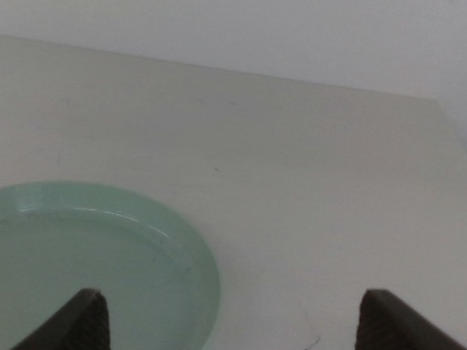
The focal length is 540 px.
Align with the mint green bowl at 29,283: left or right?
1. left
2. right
1
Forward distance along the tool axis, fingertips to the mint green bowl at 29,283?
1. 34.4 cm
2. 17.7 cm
2
